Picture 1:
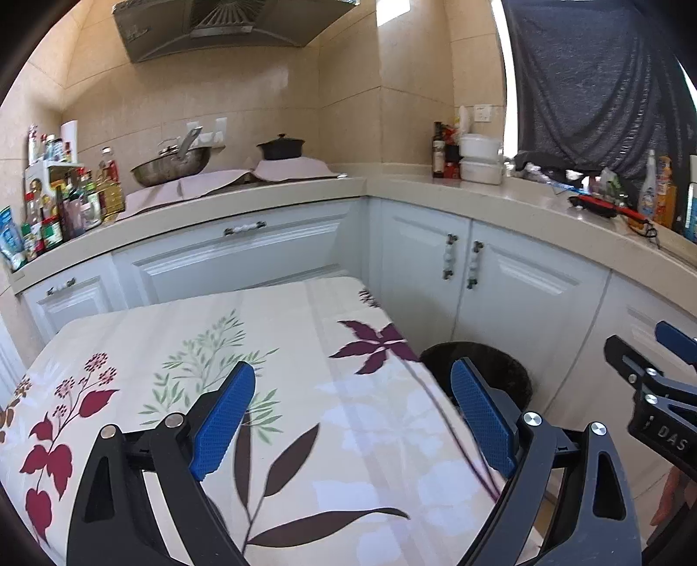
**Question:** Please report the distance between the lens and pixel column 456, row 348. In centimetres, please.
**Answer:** 62.2 centimetres

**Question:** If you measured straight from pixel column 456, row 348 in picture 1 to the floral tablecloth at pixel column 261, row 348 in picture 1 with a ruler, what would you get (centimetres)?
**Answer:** 47.7 centimetres

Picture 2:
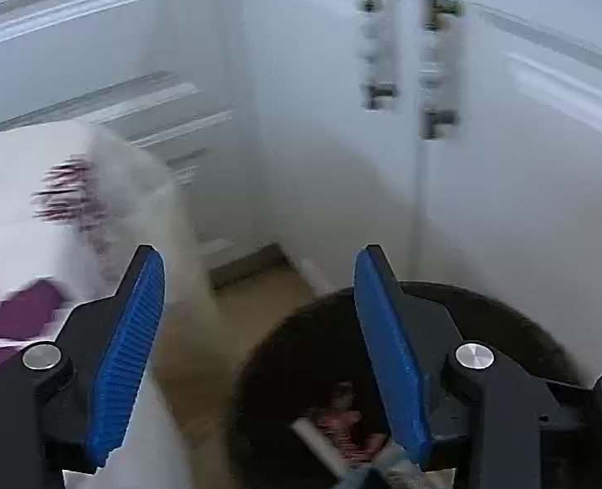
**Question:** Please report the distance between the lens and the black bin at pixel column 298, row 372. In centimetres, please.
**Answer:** 46.8 centimetres

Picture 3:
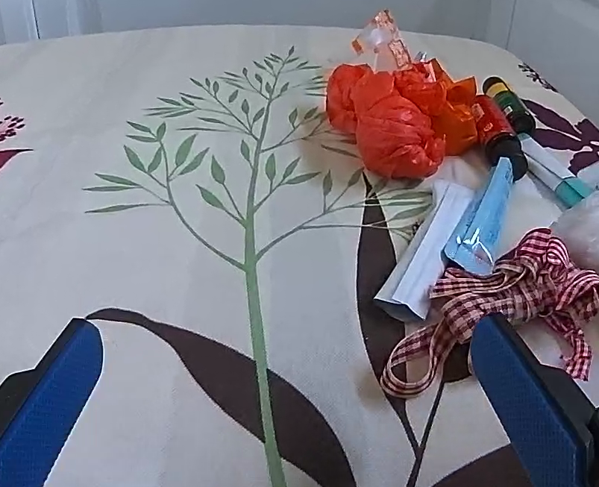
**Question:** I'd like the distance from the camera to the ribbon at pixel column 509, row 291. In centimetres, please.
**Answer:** 15.8 centimetres

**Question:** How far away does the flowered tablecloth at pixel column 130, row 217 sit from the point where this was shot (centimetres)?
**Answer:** 20.7 centimetres

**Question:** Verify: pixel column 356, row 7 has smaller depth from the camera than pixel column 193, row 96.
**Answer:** No

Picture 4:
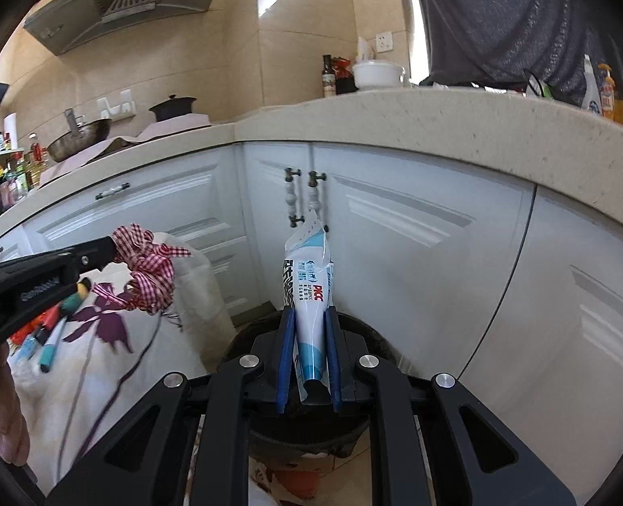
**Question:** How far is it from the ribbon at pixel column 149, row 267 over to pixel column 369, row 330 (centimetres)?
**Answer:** 35.8 centimetres

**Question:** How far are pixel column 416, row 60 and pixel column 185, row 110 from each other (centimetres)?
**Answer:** 89.9 centimetres

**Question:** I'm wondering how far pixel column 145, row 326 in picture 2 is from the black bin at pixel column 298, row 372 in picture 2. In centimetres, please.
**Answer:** 37.8 centimetres

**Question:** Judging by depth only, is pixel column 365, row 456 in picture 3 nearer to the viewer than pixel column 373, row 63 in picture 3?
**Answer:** Yes

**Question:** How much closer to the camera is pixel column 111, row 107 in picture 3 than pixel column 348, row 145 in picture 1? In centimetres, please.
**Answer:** 74.7 centimetres

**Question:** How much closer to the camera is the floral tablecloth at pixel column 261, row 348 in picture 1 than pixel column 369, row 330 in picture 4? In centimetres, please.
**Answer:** 5.6 centimetres

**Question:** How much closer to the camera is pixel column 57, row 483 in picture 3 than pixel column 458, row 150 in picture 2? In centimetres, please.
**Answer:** 30.1 centimetres

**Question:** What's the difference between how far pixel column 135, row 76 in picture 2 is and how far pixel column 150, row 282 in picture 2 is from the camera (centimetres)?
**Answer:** 57.3 centimetres

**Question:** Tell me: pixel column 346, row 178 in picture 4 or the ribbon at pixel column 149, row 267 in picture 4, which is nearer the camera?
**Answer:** The ribbon at pixel column 149, row 267 in picture 4

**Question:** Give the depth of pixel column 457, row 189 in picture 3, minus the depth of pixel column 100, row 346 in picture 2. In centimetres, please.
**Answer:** 13.0 centimetres

